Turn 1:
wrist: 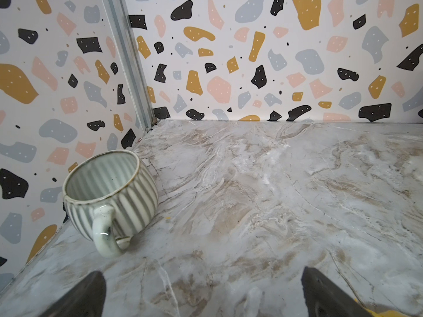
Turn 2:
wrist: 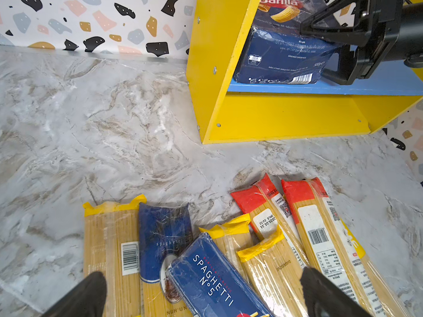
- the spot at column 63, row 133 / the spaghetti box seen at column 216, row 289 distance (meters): 0.354
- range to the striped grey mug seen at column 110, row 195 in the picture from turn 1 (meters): 0.189
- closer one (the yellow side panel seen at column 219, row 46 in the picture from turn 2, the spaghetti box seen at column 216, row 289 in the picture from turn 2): spaghetti box
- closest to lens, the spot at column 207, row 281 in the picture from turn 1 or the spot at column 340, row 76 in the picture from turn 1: spot at column 207, row 281 in the picture from turn 1
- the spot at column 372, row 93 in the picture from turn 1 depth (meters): 0.419
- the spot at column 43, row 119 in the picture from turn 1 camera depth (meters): 0.298
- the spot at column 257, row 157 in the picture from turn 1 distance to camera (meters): 0.346
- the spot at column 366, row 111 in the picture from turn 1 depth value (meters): 0.438
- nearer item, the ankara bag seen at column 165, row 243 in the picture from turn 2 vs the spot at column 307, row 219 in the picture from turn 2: ankara bag seen at column 165, row 243 in the picture from turn 2
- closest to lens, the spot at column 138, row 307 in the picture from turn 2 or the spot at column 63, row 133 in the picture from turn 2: spot at column 138, row 307 in the picture from turn 2
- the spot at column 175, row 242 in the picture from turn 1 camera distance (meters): 0.228
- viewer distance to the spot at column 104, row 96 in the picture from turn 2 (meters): 0.413
